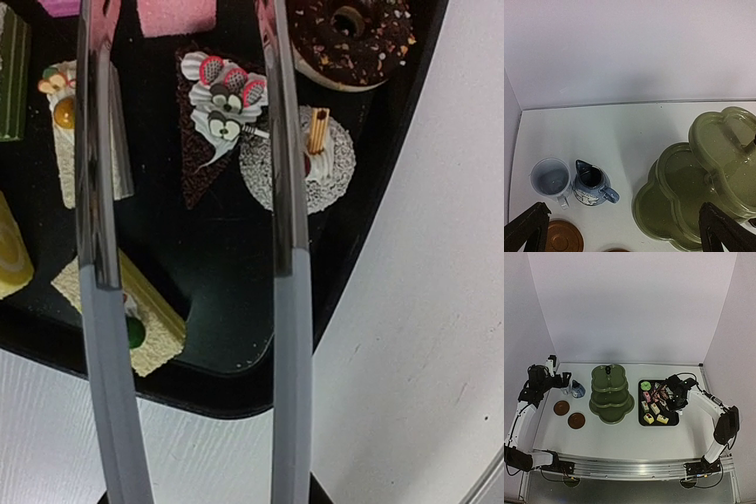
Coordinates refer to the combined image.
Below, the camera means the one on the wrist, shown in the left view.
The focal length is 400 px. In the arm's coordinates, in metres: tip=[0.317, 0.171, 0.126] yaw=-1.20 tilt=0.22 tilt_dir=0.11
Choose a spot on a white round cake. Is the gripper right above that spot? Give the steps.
White round cake: at (335, 178)
Going straight down, the gripper lands at: (199, 319)
Error right in the image ≈ 0.061 m
Error up in the image ≈ 0.075 m
Image right, in the arm's axes = (cos(yaw), sin(yaw)) = (cos(-1.20), sin(-1.20)) = (0.362, -0.932)
Image up, in the arm's axes = (-sin(yaw), cos(yaw)) = (0.932, 0.362)
Move = error right × image right + error up × image up = 0.061 × (0.362, -0.932) + 0.075 × (0.932, 0.362) = (0.092, -0.030) m
New position = tip + move = (0.317, 0.171) + (0.092, -0.030) = (0.409, 0.141) m
Length of the move = √(0.092² + (-0.030)²) = 0.097 m
Lined up (within 0.02 m)? 0.097 ≥ 0.02, so no
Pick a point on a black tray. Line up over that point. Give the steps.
Black tray: at (203, 365)
Going straight down, the gripper lands at: (199, 319)
Error right in the image ≈ 0.000 m
Error up in the image ≈ -0.029 m
Image right, in the arm's axes = (cos(yaw), sin(yaw)) = (cos(-1.20), sin(-1.20)) = (0.362, -0.932)
Image up, in the arm's axes = (-sin(yaw), cos(yaw)) = (0.932, 0.362)
Move = error right × image right + error up × image up = 0.000 × (0.362, -0.932) + (-0.029) × (0.932, 0.362) = (-0.027, -0.010) m
New position = tip + move = (0.317, 0.171) + (-0.027, -0.010) = (0.290, 0.161) m
Length of the move = √((-0.027)² + (-0.010)²) = 0.029 m
Already lined up (within 0.02 m)? 0.029 ≥ 0.02, so no
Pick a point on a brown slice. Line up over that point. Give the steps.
Brown slice: at (208, 118)
Going straight down, the gripper lands at: (199, 319)
Error right in the image ≈ 0.004 m
Error up in the image ≈ 0.099 m
Image right, in the arm's axes = (cos(yaw), sin(yaw)) = (cos(-1.20), sin(-1.20)) = (0.362, -0.932)
Image up, in the arm's axes = (-sin(yaw), cos(yaw)) = (0.932, 0.362)
Move = error right × image right + error up × image up = 0.004 × (0.362, -0.932) + 0.099 × (0.932, 0.362) = (0.094, 0.032) m
New position = tip + move = (0.317, 0.171) + (0.094, 0.032) = (0.411, 0.203) m
Length of the move = √(0.094² + 0.032²) = 0.099 m
Already lined up (within 0.02 m)? 0.099 ≥ 0.02, so no
